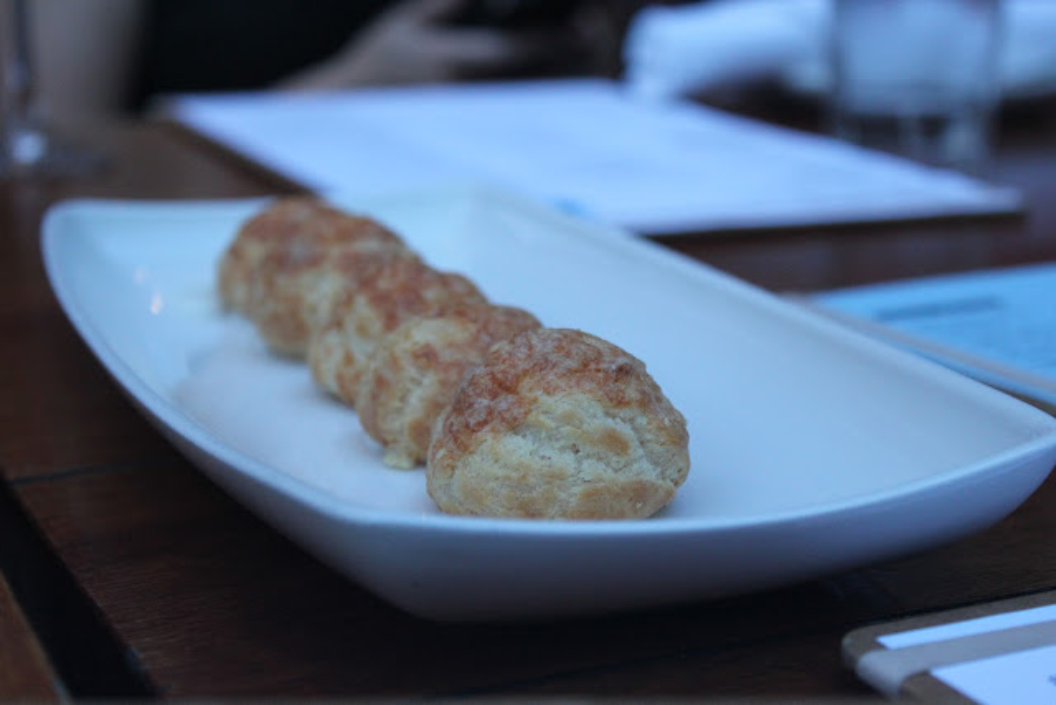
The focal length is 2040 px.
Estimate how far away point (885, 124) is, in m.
0.824
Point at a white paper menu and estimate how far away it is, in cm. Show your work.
Location: (581, 152)
Edge pixels: (172, 113), (1017, 198)
Apparent size = √((1017 - 172)² + (198 - 113)²) = 849 px
Actual size ≈ 33.0 cm
Depth = focal length × actual size / apparent size = 2040 × 33.0 / 849 = 79.3 cm
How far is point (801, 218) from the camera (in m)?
0.681
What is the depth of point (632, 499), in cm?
37.4
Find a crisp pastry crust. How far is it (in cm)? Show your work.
Location: (558, 435)
Edge pixels: (433, 438), (687, 431)
Apparent size = √((687 - 433)² + (438 - 431)²) = 254 px
Actual size ≈ 4.7 cm
Depth = focal length × actual size / apparent size = 2040 × 4.7 / 254 = 37.7 cm
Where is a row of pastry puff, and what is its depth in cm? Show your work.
Location: (456, 372)
Edge pixels: (231, 243), (670, 497)
Apparent size = √((670 - 231)² + (497 - 243)²) = 507 px
Actual size ≈ 10.4 cm
Depth = focal length × actual size / apparent size = 2040 × 10.4 / 507 = 41.8 cm
